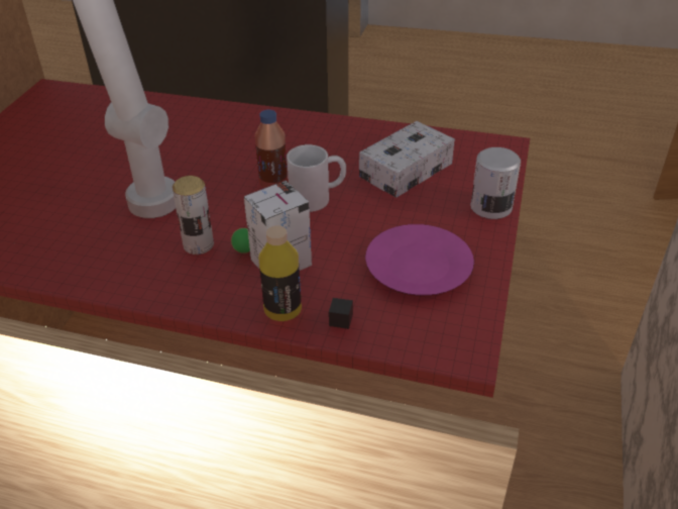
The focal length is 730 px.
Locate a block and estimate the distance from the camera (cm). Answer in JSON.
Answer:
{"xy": [340, 313], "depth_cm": 110.3}

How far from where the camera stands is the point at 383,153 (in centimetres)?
138.9

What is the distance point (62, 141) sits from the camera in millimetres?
1544

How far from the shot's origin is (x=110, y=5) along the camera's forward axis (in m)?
1.08

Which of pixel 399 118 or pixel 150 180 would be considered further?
pixel 399 118

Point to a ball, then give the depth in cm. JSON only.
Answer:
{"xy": [241, 240], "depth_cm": 123.1}

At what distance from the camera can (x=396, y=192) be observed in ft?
4.49

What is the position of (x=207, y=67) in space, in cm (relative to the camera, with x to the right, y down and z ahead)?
(-43.3, -61.6, 238.8)

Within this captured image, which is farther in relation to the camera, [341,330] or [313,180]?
[313,180]

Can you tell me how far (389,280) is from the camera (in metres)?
1.19

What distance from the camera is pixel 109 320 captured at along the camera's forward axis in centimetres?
205.8

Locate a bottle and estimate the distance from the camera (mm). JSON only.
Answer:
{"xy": [270, 150], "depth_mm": 1346}

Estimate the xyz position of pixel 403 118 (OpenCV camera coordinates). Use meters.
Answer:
(0.252, -0.534, 2.886)

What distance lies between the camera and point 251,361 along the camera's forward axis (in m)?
1.94

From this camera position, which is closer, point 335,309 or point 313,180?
point 335,309

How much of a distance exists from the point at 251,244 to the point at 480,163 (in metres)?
0.42

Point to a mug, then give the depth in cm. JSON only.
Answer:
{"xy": [313, 176], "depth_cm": 129.8}

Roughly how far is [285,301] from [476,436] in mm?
568

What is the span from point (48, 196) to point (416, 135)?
723 millimetres

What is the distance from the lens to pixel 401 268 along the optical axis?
1221mm

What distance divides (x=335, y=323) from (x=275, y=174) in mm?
385
